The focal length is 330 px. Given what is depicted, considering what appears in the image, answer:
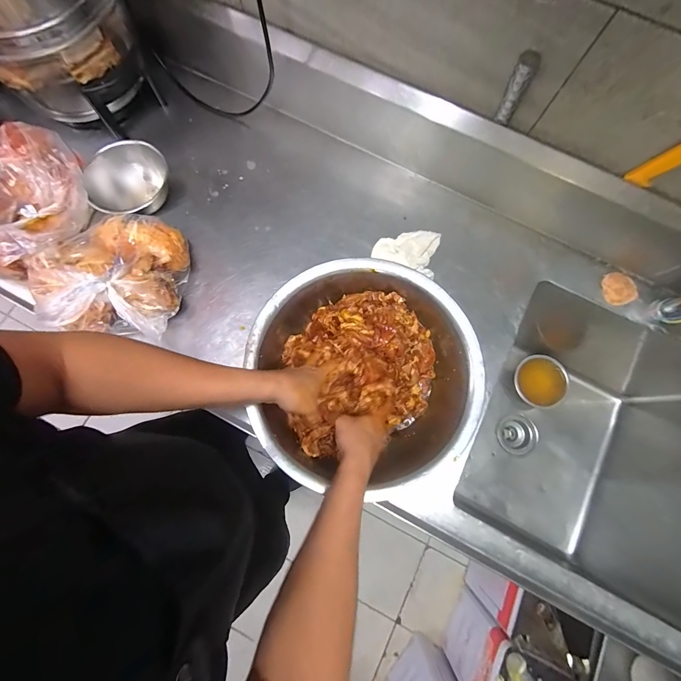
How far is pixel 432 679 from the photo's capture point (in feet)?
3.687

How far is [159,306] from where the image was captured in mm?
605

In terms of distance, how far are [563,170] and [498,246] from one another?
175mm

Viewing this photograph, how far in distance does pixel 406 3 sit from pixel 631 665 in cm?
170.3

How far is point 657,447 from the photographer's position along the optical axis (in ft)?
2.943

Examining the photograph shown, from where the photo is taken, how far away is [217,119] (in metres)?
0.759

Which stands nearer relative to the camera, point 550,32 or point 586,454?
point 550,32

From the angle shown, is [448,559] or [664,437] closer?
[664,437]

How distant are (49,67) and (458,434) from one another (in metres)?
0.975

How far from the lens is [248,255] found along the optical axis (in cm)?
69.7

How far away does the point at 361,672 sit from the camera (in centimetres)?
124.3

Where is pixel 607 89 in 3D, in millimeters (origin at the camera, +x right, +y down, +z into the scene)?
(396, -374, 493)

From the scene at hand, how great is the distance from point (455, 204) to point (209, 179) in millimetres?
562

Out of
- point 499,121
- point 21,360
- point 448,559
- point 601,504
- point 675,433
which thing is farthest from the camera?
point 448,559

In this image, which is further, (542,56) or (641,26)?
(542,56)

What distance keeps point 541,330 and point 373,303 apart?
63.4 centimetres

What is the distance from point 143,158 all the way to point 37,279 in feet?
1.076

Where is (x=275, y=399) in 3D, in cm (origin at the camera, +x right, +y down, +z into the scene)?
(-9.3, 8.4, 46.5)

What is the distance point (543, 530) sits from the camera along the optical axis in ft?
3.155

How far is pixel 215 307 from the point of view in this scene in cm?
67.2

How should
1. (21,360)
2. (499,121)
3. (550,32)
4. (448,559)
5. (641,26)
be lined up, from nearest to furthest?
(21,360) < (641,26) < (550,32) < (499,121) < (448,559)

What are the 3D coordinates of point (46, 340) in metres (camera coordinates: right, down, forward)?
(-0.294, 0.000, 0.323)

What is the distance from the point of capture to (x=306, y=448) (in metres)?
0.547
